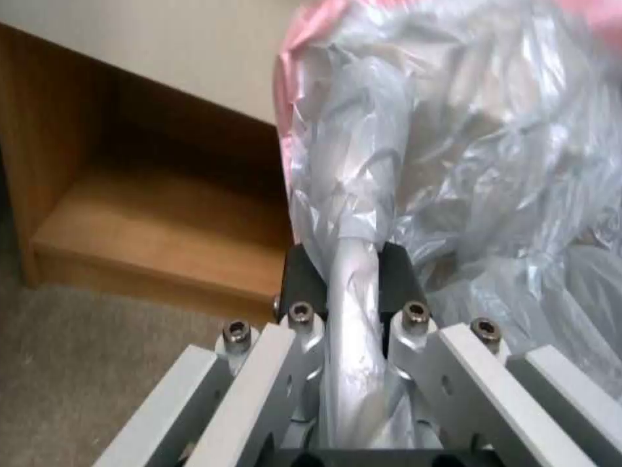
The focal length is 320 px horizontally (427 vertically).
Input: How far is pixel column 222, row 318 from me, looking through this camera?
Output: Roughly 51.7 centimeters from the viewpoint.
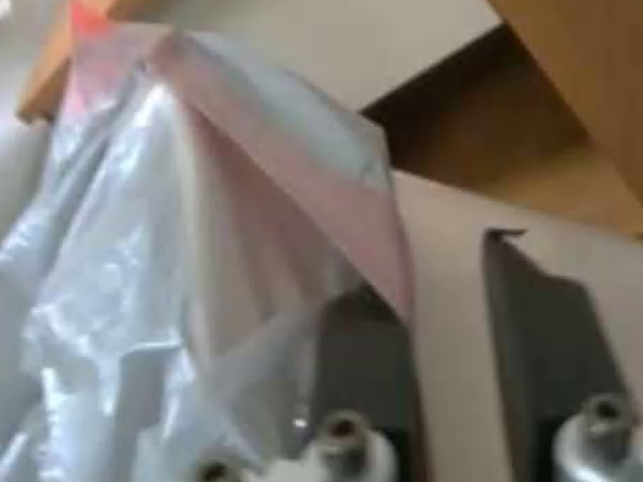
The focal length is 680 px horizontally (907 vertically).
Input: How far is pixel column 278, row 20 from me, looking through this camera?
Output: Roughly 44.0 centimeters from the viewpoint.
